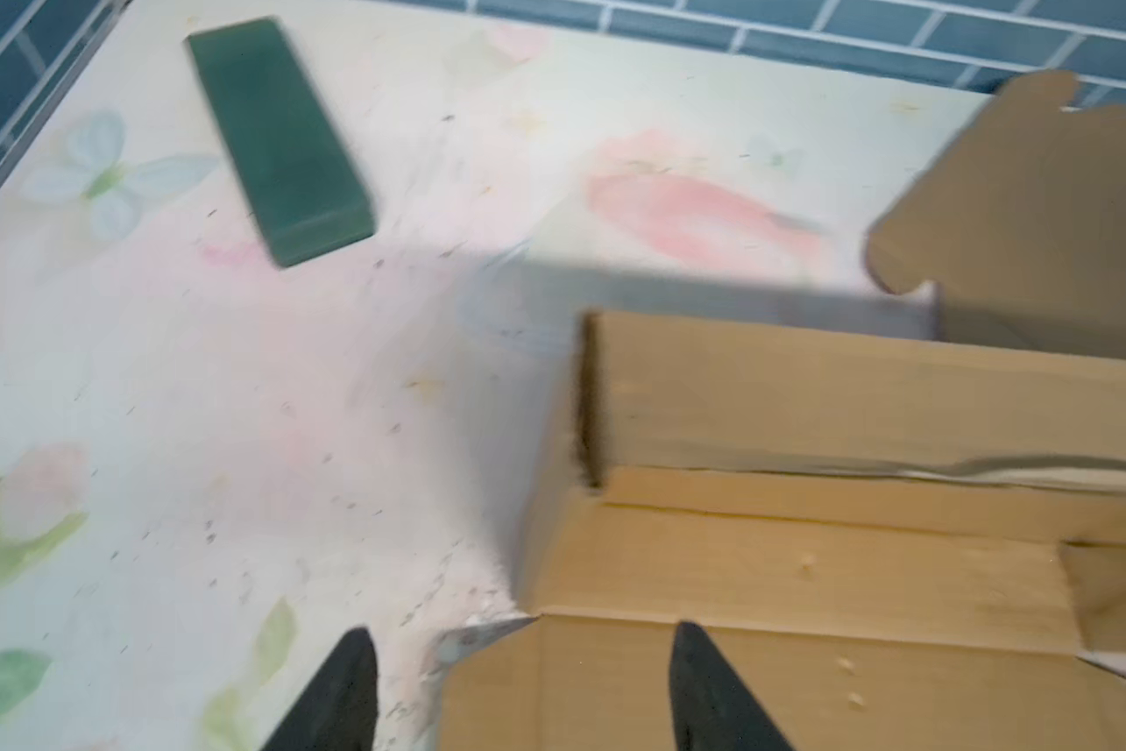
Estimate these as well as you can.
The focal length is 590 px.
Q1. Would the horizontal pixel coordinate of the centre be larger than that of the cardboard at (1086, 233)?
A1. No.

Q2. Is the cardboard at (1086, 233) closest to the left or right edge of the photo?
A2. Right.

